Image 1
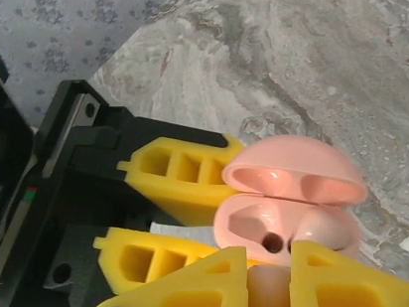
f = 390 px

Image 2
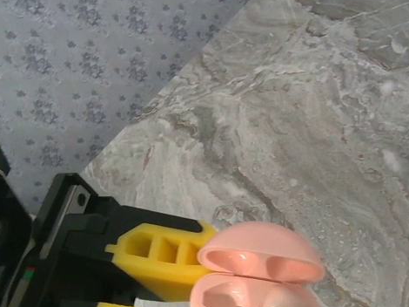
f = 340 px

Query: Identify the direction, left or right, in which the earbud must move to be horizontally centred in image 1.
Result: left
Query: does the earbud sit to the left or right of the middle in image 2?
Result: right
